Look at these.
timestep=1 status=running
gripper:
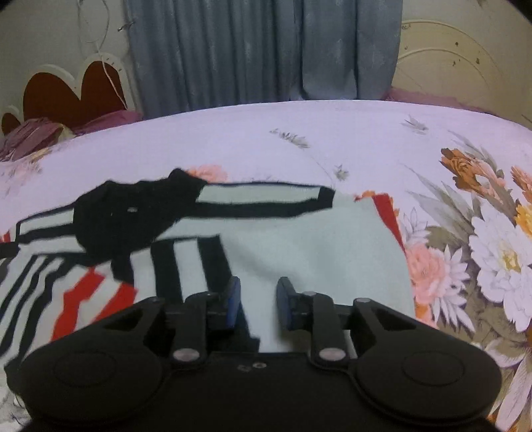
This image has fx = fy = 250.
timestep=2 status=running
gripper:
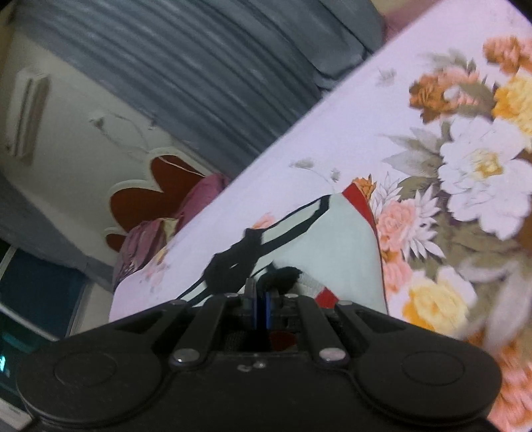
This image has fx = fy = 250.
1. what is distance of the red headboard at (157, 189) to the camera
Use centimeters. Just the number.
175.9
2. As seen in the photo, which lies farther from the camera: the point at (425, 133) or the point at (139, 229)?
point at (139, 229)
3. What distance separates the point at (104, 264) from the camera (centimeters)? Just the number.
204.0
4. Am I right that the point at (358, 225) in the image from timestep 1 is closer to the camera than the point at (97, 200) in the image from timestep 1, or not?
Yes.
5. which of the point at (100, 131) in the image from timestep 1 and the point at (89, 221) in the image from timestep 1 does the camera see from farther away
point at (100, 131) in the image from timestep 1
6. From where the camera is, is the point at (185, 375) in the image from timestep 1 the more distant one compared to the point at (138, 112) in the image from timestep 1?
No.
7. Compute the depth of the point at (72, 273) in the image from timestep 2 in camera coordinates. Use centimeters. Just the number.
180.6
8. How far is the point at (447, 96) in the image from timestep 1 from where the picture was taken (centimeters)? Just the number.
125.7
